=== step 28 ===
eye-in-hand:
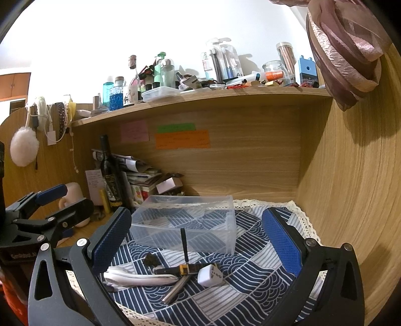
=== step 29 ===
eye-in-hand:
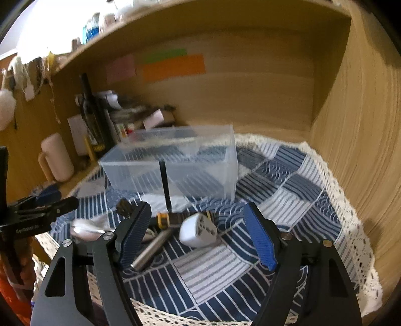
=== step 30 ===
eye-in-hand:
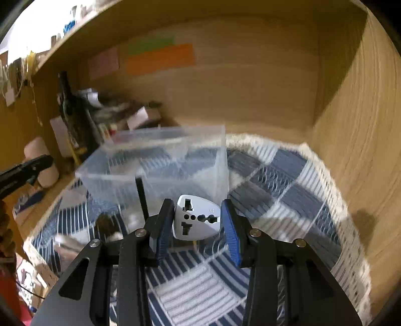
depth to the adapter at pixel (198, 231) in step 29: 6.6 inches
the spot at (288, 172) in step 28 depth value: 18.2 inches
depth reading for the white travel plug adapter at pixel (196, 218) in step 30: 4.4 inches
